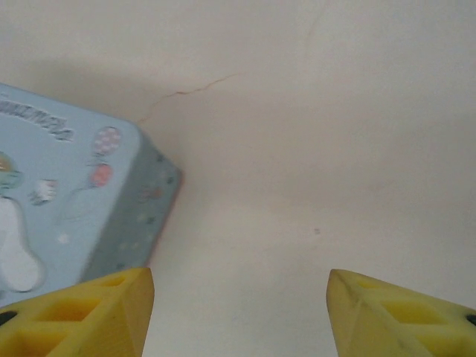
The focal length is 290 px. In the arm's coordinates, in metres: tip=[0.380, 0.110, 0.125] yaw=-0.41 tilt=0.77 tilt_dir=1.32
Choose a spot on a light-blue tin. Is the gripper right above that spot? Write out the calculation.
Light-blue tin: at (63, 193)
Where the gripper would land: (263, 275)
Offset right in the picture: about -0.100 m
Offset up in the picture: about 0.040 m
Picture right, in the arm's axes = (cos(yaw), sin(yaw)) = (cos(-0.41), sin(-0.41)) = (0.917, -0.399)
Picture up, in the arm's axes = (-sin(yaw), cos(yaw)) = (0.399, 0.917)
Move = offset right * picture right + offset up * picture up = -0.100 * (0.917, -0.399) + 0.040 * (0.399, 0.917) = (-0.076, 0.077) m
Goal = tip + move = (0.380, 0.110) + (-0.076, 0.077) = (0.304, 0.187) m
Distance to move = sqrt((-0.076)^2 + 0.077^2) = 0.108 m
Lined up (within 0.02 m)? 0.108 >= 0.02, so no
